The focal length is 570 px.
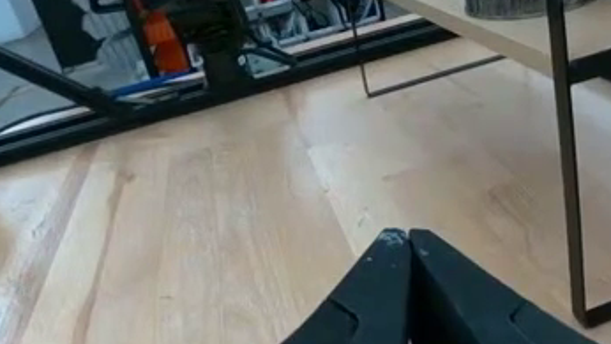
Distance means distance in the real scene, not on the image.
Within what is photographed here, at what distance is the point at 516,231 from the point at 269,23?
225.7 centimetres

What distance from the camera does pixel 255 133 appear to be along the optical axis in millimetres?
642

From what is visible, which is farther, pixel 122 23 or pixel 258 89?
pixel 122 23

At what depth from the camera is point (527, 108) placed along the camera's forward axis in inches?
20.73

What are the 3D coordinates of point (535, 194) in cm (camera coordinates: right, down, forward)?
(16.8, 1.7, 40.4)

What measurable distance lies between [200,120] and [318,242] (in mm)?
350

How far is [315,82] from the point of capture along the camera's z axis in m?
0.75

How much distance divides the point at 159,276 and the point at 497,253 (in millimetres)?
246

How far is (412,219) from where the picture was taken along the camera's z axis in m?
0.42

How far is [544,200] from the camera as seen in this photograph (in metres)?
0.39

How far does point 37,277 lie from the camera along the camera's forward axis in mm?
484

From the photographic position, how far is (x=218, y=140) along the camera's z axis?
0.65 m

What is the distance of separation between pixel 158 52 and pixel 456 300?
3.10 meters

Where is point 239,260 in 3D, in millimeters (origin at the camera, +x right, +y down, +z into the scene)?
(-48, 65, 430)

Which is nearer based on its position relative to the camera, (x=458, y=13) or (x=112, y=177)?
(x=458, y=13)

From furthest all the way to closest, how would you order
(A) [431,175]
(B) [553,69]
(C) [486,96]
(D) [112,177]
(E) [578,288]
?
(D) [112,177], (C) [486,96], (A) [431,175], (E) [578,288], (B) [553,69]

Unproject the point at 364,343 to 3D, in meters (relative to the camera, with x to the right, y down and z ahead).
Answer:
(0.007, 0.019, 0.063)

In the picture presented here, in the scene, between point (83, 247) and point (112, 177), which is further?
point (112, 177)

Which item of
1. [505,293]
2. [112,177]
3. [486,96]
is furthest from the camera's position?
[112,177]

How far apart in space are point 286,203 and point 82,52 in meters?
4.49

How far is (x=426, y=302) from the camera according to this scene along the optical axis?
83mm

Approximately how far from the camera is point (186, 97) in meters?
0.76

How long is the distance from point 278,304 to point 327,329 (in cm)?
31.4
